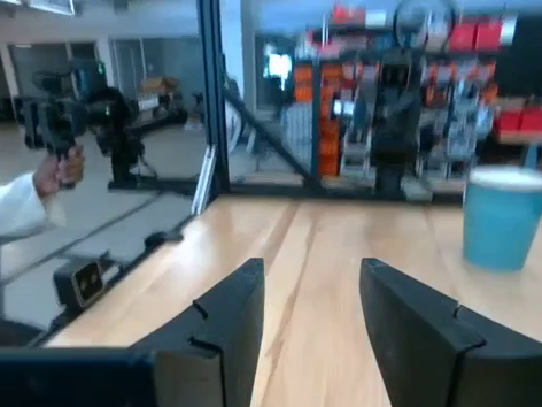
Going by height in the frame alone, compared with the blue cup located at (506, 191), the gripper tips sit lower.
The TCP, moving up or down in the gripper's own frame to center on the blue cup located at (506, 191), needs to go 8 cm down.
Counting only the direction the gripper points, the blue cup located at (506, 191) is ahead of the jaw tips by 32 cm.
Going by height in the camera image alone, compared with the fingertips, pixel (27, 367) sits lower.
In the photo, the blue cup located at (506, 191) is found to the right of the gripper.
